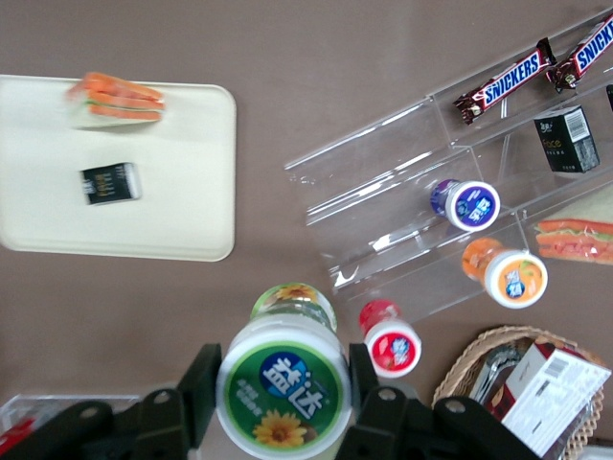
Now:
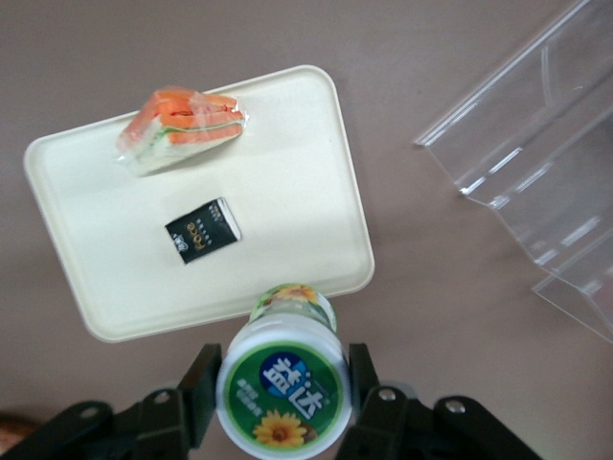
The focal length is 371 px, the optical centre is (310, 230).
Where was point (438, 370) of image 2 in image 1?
hidden
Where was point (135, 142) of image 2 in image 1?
[72, 102]
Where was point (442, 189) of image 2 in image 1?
[295, 204]
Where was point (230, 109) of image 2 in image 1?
[154, 100]
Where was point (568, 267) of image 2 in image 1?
[374, 289]
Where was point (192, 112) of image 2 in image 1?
[116, 94]
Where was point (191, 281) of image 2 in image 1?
[90, 219]
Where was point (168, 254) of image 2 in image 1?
[77, 192]
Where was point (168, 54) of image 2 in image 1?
[120, 44]
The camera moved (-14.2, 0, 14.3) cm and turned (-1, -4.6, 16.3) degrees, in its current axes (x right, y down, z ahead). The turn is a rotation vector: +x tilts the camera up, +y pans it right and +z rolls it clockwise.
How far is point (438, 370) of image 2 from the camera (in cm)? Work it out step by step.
In image 1: hidden, so can't triangulate
Depth by eye ~ 47.7 cm
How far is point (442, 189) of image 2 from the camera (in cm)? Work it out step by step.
In image 1: (295, 204)
Lens distortion: small
Without the rotation = (295, 204) rotated by (1, 4.6, -16.3) degrees = (317, 199)
Shift in x = 317 - 442 = -125 px
Pixels from centre = 317 - 310 = 7 px
Depth = (focal length * move right - pixels from centre * move ahead) / shift = (371 * (-14.2) - 7 * 14.3) / (-125) = (-5268.2 - 100.1) / (-125) = -5368.3 / (-125) = 42.9 cm
